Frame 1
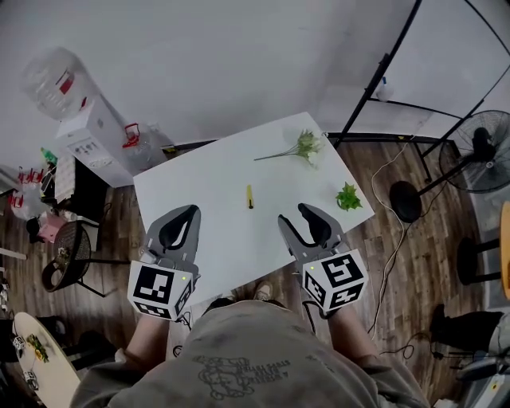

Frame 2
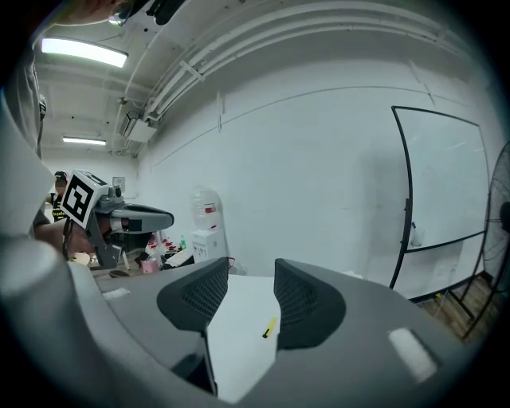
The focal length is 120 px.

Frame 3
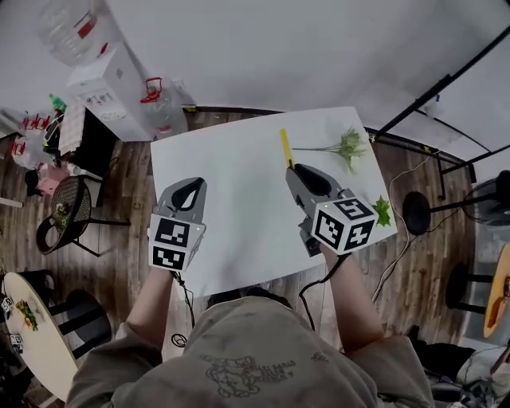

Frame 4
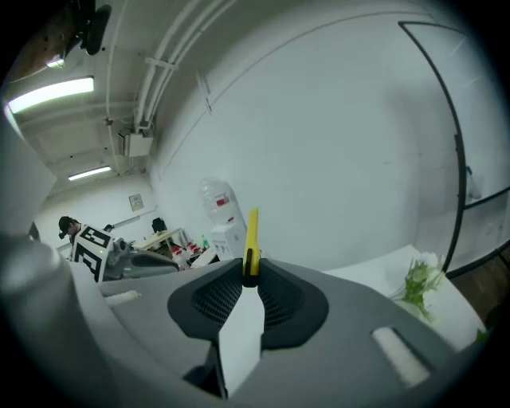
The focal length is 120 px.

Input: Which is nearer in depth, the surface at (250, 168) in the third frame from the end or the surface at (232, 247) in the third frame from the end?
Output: surface at (250, 168) in the third frame from the end
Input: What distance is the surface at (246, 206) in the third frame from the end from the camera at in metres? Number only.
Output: 1.20
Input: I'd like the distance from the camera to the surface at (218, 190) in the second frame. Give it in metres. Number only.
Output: 1.37
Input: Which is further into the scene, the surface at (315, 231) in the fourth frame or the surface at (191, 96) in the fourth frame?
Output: surface at (191, 96) in the fourth frame
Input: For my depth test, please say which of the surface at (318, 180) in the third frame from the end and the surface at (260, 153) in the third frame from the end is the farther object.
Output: surface at (260, 153) in the third frame from the end
